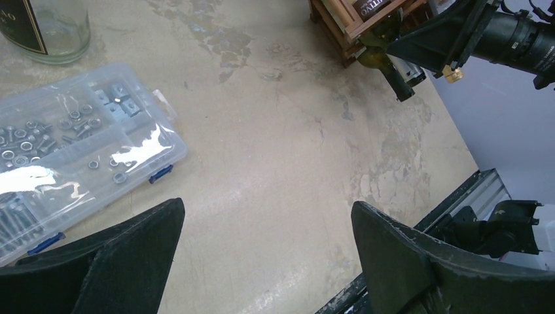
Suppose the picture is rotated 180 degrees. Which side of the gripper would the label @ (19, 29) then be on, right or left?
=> Right.
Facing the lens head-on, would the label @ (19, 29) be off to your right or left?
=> Right.
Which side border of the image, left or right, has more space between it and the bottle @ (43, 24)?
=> Right.
